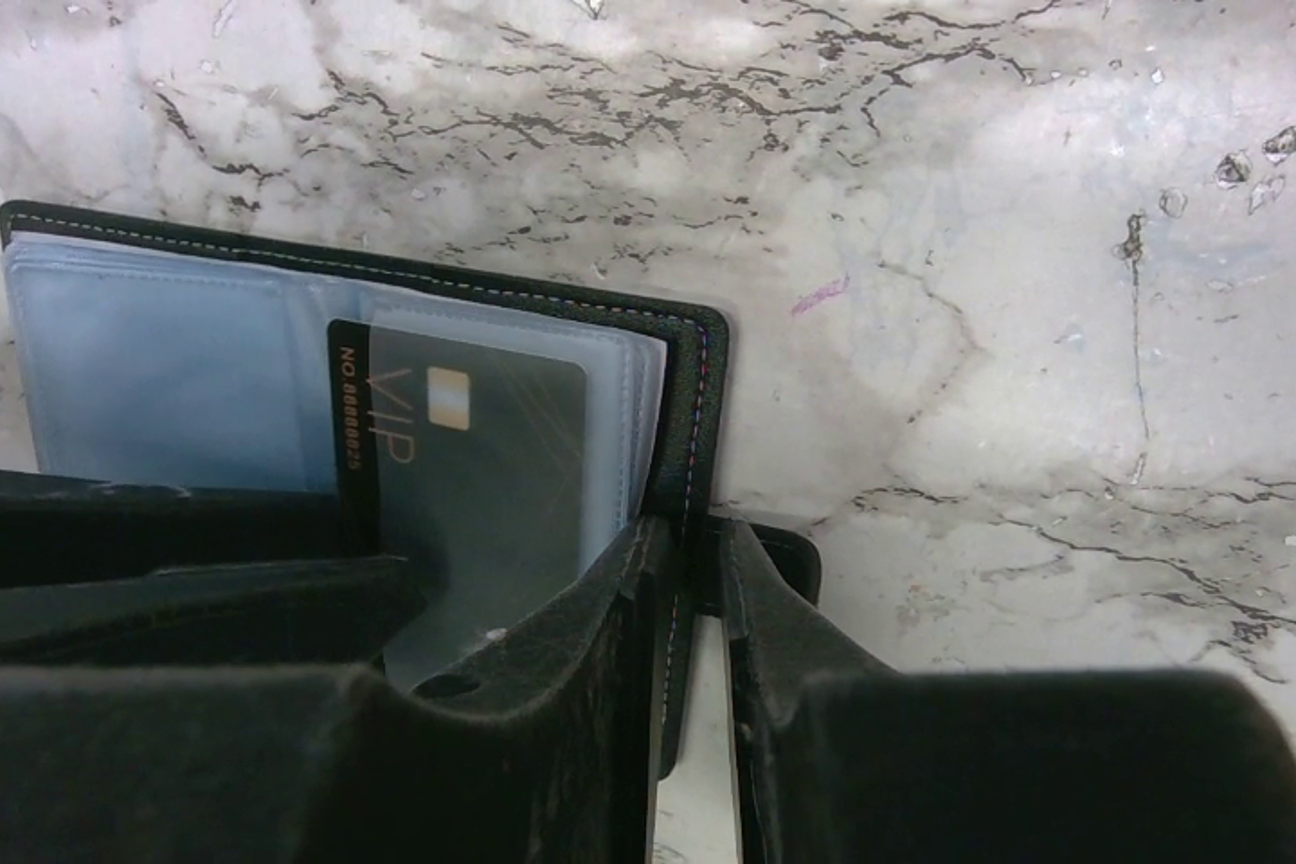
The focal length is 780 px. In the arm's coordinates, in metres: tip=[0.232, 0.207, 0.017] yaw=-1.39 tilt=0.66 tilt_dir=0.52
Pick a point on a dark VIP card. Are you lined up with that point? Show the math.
Dark VIP card: pixel (458, 414)
Going straight down, the gripper lands at: (692, 534)
Gap right in the picture ≈ -0.044 m
Gap up in the picture ≈ 0.023 m
Picture right, in the arm's axes = (cos(yaw), sin(yaw)) = (cos(-1.39), sin(-1.39)) = (0.180, -0.984)
Picture up, in the arm's axes = (-sin(yaw), cos(yaw)) = (0.984, 0.180)
Move = gap right × picture right + gap up × picture up = -0.044 × (0.180, -0.984) + 0.023 × (0.984, 0.180) = (0.015, 0.047) m
Target = tip + move = (0.232, 0.207) + (0.015, 0.047) = (0.247, 0.254) m
Length of the move = √(0.015² + 0.047²) = 0.049 m
Lined up (within 0.02 m)? 0.049 ≥ 0.02, so no
